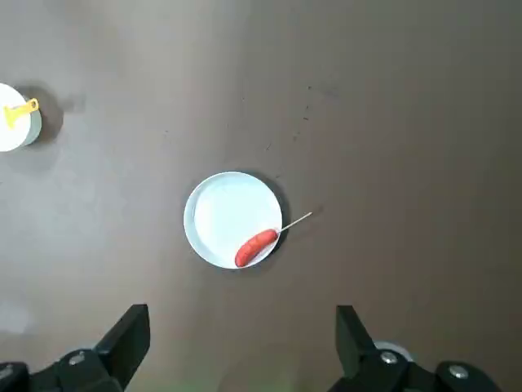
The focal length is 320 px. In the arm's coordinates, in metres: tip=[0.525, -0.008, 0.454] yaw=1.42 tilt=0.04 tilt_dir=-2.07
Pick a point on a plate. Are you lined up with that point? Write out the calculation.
Plate: at (232, 206)
Where the gripper would land: (266, 202)
Offset right in the image ≈ -0.064 m
Offset up in the image ≈ -0.008 m
Image right, in the arm's axes = (cos(yaw), sin(yaw)) = (cos(1.42), sin(1.42)) = (0.150, 0.989)
Image up, in the arm's axes = (-sin(yaw), cos(yaw)) = (-0.989, 0.150)
Move = offset right × image right + offset up × image up = -0.064 × (0.150, 0.989) + (-0.008) × (-0.989, 0.150) = (-0.002, -0.064) m
Goal = tip + move = (0.525, -0.008) + (-0.002, -0.064) = (0.523, -0.072) m
Distance to move = √((-0.002)² + (-0.064)²) = 0.064 m
Lined up (within 0.02 m)? 0.064 ≥ 0.02, so no
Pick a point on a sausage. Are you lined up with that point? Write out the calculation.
Sausage: at (262, 240)
Where the gripper would land: (266, 202)
Offset right in the image ≈ -0.008 m
Offset up in the image ≈ -0.068 m
Image right, in the arm's axes = (cos(yaw), sin(yaw)) = (cos(1.42), sin(1.42)) = (0.150, 0.989)
Image up, in the arm's axes = (-sin(yaw), cos(yaw)) = (-0.989, 0.150)
Move = offset right × image right + offset up × image up = -0.008 × (0.150, 0.989) + (-0.068) × (-0.989, 0.150) = (0.066, -0.018) m
Goal = tip + move = (0.525, -0.008) + (0.066, -0.018) = (0.591, -0.026) m
Distance to move = √(0.066² + (-0.018)²) = 0.068 m
Lined up (within 0.02 m)? 0.068 ≥ 0.02, so no
